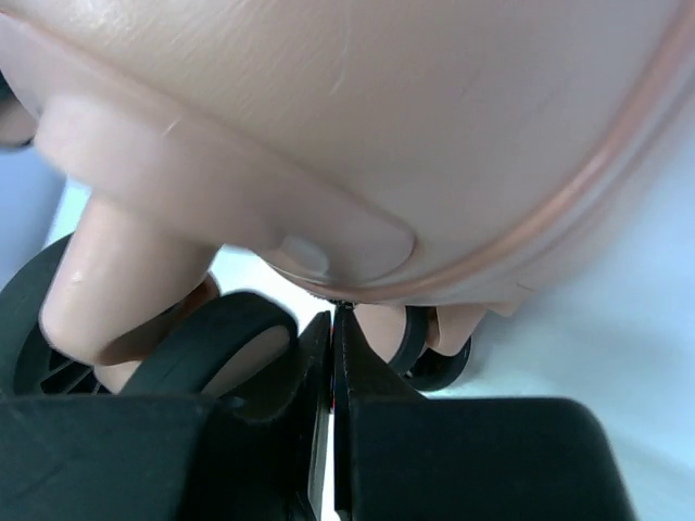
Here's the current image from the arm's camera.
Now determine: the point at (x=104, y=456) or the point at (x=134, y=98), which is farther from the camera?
point at (x=134, y=98)
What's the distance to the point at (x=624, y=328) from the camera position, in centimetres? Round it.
20
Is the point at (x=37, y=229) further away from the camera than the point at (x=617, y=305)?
yes
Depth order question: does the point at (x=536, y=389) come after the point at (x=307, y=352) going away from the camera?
yes
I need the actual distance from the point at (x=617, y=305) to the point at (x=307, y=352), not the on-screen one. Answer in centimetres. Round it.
17
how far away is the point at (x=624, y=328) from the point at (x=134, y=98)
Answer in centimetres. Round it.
22
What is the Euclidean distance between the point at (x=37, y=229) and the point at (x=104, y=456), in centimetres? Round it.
81
